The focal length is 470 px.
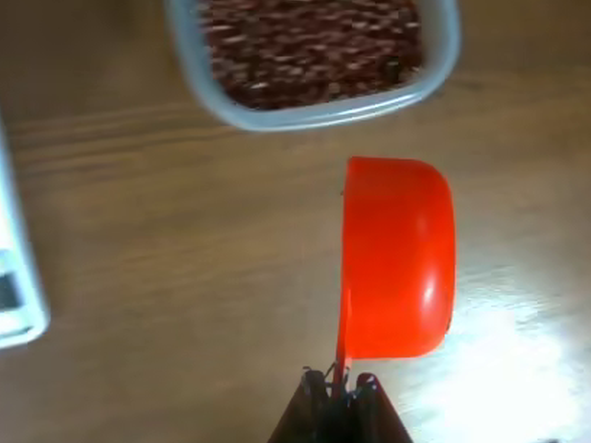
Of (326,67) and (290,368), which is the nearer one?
(326,67)

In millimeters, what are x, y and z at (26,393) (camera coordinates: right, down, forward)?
(-182, 118, 341)

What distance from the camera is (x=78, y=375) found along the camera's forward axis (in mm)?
343

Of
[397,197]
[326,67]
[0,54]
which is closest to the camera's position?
[397,197]

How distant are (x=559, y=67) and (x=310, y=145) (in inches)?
8.50

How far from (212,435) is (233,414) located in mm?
21

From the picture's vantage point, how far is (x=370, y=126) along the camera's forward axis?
34.9cm

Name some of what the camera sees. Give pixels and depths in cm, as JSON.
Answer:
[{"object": "orange scoop", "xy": [397, 261], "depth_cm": 10.5}]

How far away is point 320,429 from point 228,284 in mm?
285

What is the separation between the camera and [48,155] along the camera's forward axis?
330 mm

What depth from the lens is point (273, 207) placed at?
13.67 inches

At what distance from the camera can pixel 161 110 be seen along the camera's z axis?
33.4 cm

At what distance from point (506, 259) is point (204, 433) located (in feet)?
0.89

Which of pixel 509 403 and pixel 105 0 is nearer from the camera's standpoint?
pixel 105 0

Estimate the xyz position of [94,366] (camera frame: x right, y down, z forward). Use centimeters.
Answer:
(-13.9, 10.2, 34.4)

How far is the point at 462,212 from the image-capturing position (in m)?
0.36

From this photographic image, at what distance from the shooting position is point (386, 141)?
352 millimetres

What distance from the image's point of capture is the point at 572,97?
364 mm
